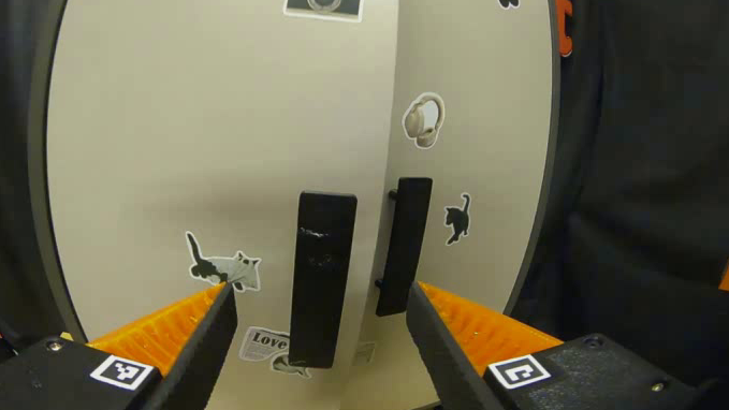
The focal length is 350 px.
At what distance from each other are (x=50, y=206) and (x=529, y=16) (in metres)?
0.553

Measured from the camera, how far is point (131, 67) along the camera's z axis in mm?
163

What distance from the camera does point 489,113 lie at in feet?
1.140

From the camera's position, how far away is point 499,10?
0.317m

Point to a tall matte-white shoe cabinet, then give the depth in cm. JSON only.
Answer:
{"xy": [236, 102], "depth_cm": 18.3}

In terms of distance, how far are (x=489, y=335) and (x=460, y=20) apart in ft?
1.085

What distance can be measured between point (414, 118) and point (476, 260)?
21.9 centimetres

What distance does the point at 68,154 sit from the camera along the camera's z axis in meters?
0.169

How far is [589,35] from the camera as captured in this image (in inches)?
39.26

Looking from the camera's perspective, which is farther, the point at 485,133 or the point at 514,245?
the point at 514,245

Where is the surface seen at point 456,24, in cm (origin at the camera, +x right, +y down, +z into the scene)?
(10.2, -20.4, 29.8)

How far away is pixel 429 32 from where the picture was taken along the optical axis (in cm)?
28.7

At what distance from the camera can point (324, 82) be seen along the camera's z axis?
0.616 feet

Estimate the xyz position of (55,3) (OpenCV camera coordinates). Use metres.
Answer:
(-0.224, -0.151, 0.127)

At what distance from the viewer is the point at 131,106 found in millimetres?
172

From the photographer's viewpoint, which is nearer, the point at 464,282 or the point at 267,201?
the point at 267,201

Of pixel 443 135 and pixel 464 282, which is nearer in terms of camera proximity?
pixel 443 135
